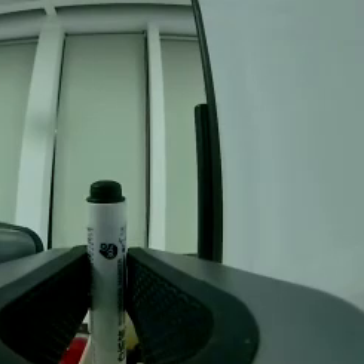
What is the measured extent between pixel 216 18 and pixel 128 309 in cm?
24.1

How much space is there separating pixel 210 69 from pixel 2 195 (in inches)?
78.28

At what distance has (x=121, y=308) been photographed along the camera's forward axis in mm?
104

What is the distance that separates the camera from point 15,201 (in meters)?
1.53

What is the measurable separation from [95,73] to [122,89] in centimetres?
29.8

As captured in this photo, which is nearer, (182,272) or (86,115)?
(182,272)

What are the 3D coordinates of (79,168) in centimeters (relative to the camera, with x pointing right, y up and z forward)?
(-81.9, 8.9, 169.4)

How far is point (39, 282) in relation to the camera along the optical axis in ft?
0.20

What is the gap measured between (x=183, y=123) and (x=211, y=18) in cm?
172.4

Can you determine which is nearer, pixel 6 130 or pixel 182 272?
pixel 182 272

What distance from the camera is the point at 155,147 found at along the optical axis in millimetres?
1710

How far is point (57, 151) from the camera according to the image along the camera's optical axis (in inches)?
64.65

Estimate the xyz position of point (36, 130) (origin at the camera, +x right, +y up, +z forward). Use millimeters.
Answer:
(-1127, 382, 1472)

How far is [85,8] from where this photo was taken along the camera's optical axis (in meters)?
1.55

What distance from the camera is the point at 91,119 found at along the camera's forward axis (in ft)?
5.63

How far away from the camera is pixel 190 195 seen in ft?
6.19

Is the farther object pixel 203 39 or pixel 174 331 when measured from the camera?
pixel 203 39
